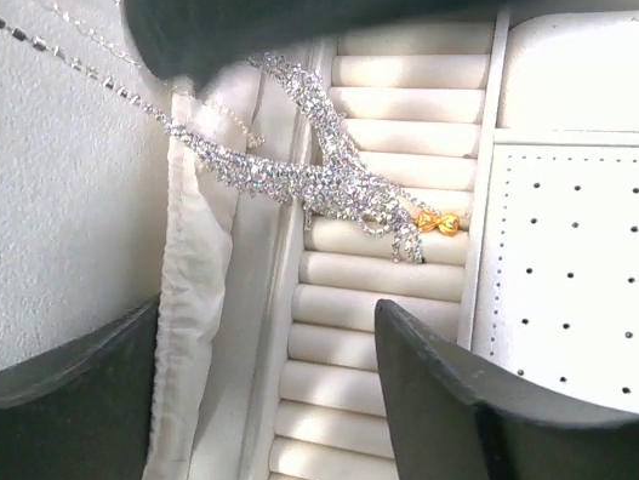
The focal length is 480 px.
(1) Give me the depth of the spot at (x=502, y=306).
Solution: around 15.8 centimetres
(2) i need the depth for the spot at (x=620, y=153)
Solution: around 16.1 centimetres
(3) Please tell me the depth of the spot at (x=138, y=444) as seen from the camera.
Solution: around 11.5 centimetres
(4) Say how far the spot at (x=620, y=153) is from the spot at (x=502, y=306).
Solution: around 6.3 centimetres
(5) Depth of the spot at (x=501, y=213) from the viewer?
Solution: around 16.5 centimetres
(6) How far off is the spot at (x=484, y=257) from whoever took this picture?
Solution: around 16.4 centimetres
